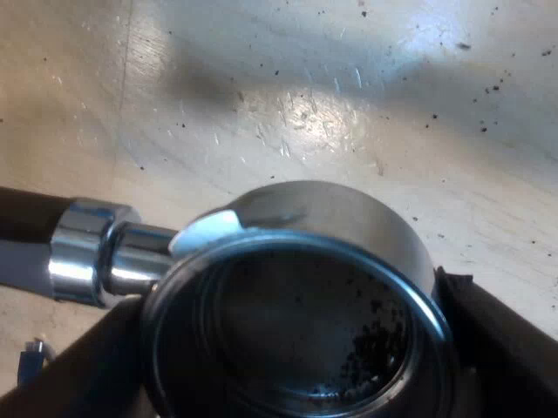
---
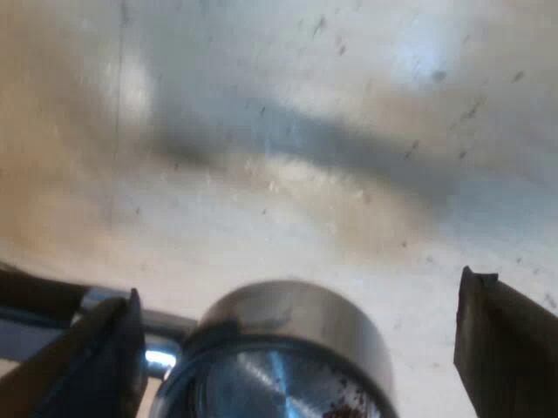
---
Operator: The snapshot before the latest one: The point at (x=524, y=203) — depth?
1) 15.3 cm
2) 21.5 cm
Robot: 2) 21.5 cm
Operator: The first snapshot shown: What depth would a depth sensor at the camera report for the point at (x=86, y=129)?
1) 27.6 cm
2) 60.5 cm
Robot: 1) 27.6 cm
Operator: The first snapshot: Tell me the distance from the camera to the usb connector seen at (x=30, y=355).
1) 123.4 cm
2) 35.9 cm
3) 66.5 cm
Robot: 2) 35.9 cm
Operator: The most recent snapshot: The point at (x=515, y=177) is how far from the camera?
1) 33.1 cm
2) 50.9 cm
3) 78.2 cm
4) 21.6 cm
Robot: 4) 21.6 cm
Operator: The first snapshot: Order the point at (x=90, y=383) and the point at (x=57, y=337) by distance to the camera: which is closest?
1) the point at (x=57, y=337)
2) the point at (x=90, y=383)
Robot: 2) the point at (x=90, y=383)
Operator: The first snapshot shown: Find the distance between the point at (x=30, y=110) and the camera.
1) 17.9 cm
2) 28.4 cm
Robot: 2) 28.4 cm
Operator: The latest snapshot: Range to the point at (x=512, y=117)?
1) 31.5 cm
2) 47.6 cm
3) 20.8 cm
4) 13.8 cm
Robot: 3) 20.8 cm
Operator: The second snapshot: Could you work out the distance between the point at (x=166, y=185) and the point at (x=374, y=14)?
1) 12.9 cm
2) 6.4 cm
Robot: 1) 12.9 cm
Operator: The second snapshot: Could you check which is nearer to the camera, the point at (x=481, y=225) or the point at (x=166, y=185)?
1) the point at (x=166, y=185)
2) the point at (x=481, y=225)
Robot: 2) the point at (x=481, y=225)
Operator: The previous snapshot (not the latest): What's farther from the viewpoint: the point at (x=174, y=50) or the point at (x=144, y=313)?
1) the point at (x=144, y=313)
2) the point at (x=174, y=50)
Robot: 2) the point at (x=174, y=50)
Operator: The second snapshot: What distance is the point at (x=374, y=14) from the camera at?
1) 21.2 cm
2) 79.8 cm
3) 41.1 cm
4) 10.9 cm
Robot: 1) 21.2 cm
